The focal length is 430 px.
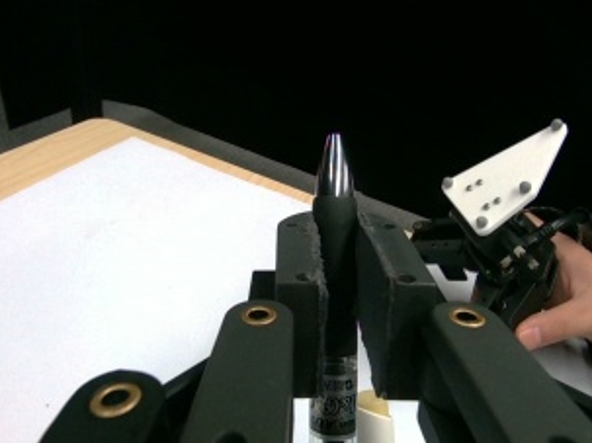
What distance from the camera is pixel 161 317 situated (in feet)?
0.984

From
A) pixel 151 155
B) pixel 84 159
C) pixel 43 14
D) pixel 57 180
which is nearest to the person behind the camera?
pixel 57 180

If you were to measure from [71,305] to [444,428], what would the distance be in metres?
0.287

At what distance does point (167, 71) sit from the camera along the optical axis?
151.4 cm

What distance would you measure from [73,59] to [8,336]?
1.488 m

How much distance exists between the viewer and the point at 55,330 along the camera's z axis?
10.83 inches

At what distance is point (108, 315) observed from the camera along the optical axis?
11.52 inches

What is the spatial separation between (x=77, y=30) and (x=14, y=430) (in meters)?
1.521

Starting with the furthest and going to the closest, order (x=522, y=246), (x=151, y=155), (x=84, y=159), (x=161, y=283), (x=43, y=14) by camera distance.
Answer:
(x=43, y=14), (x=151, y=155), (x=84, y=159), (x=161, y=283), (x=522, y=246)

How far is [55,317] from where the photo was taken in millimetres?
283

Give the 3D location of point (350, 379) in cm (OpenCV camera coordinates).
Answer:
(1.4, 4.1, 11.0)

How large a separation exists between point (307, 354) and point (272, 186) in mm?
411

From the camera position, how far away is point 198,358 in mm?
279

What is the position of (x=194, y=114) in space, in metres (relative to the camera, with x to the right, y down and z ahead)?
(-0.376, -0.398, 1.571)

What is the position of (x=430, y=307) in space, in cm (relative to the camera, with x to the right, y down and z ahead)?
(2.4, 1.5, 7.6)

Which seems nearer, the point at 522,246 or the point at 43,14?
the point at 522,246

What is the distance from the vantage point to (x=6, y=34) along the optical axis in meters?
1.338

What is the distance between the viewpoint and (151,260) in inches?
13.46

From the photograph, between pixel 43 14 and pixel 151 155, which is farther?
pixel 43 14

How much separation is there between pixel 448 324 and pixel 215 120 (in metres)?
1.554

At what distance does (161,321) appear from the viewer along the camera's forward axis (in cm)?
29.7

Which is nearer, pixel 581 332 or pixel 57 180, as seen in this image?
pixel 581 332

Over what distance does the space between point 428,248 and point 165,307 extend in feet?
0.669
